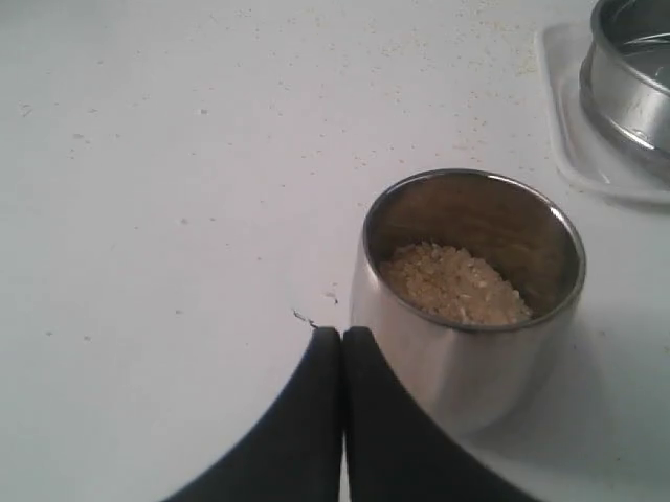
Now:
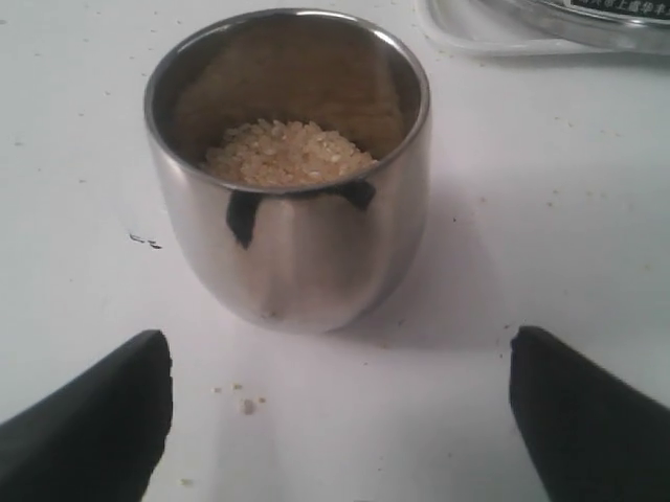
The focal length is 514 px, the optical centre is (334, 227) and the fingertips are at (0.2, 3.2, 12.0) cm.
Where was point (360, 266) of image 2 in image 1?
[497, 392]
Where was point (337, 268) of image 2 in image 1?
[479, 389]
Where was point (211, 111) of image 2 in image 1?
[389, 231]
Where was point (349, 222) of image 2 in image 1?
[498, 358]
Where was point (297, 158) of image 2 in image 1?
[451, 279]
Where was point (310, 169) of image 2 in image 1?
[461, 292]
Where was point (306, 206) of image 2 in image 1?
[467, 338]
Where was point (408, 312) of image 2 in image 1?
[525, 430]
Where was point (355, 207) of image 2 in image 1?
[507, 348]
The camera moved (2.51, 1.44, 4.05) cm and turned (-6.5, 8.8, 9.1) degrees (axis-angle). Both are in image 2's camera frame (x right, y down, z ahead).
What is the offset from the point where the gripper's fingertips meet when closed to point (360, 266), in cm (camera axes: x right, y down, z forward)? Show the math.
Same point in image 1: (497, 392)
Lens distortion: small
Without the rotation = (497, 392) rotated by (6.5, -8.8, -9.1) degrees = (428, 305)
Parallax in x = 428 − 360 = 68 px
Pixels from centre = 428 − 334 = 94 px
Depth = (focal length × move right − pixels from centre × move ahead) ÷ parallax = (514 × 2.51 − 94 × 4.05) ÷ 68 = (1290.14 − 380.7) ÷ 68 = 909.44 ÷ 68 = 13.4 cm
Right of the camera = (x − centre x) × depth ÷ focal length = (360 − 334) × 13.4 ÷ 514 = 0.7 cm
Down from the camera = (y − centre y) × depth ÷ focal length = (266 − 227) × 13.4 ÷ 514 = 1.0 cm
From the fingertips = (right, down, depth) − fingertips = (0.7, 1.0, 13.4) − (0.2, 3.2, 12.0) = (0.5, -2.2, 1.4) cm
Between the fingers? no
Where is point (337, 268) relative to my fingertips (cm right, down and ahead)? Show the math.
Same point in image 1: (479, 389)
Lens distortion: small
Without the rotation = (479, 389) rotated by (6.5, -8.8, -9.1) degrees = (412, 306)
Parallax in x = 412 − 337 = 75 px
Pixels from centre = 412 − 334 = 78 px
Depth = (focal length × move right − pixels from centre × move ahead) ÷ parallax = (514 × 2.51 − 78 × 4.05) ÷ 75 = (1290.14 − 315.9) ÷ 75 = 974.24 ÷ 75 = 13.0 cm
Right of the camera = (x − centre x) × depth ÷ focal length = (337 − 334) × 13.0 ÷ 514 = 0.1 cm
Down from the camera = (y − centre y) × depth ÷ focal length = (268 − 227) × 13.0 ÷ 514 = 1.0 cm
From the fingertips = (right, down, depth) − fingertips = (0.1, 1.0, 13.0) − (0.2, 3.2, 12.0) = (-0.1, -2.2, 1.0) cm
Between the fingers? no
